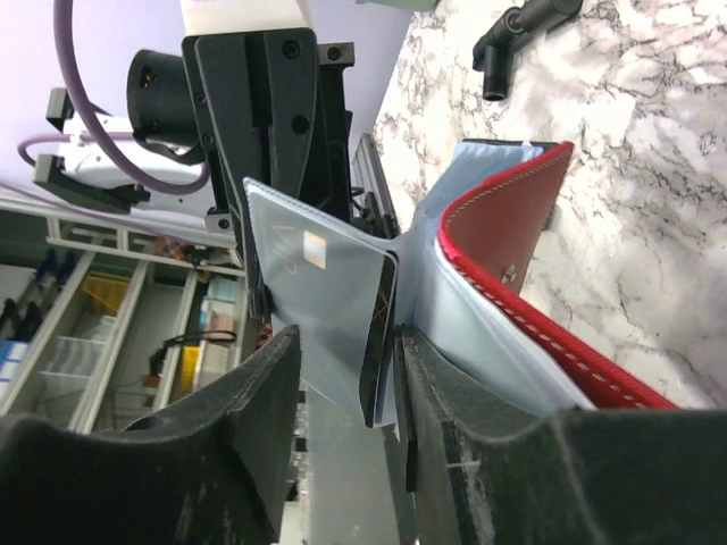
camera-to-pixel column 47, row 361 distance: 222.2 centimetres
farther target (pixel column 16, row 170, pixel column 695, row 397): pixel column 16, row 170
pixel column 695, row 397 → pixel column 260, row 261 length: 20.0 centimetres
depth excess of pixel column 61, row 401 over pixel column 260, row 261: 203.7 centimetres
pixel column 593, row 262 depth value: 26.9 centimetres
